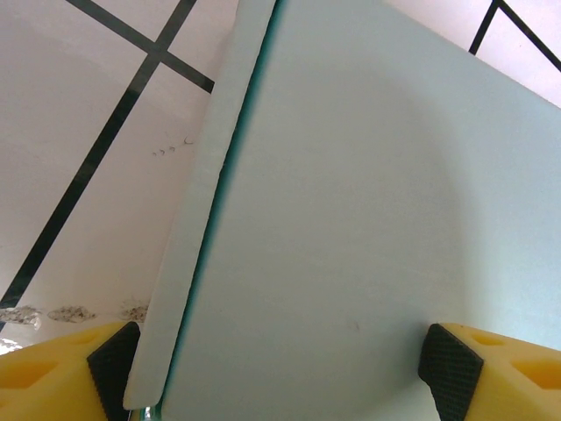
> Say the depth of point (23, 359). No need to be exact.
~0.07 metres
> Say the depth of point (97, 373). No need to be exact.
~0.07 metres
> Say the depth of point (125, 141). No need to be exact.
~0.10 metres
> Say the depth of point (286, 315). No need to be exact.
~0.08 metres
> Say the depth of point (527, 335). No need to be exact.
~0.11 metres
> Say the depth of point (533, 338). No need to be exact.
~0.11 metres
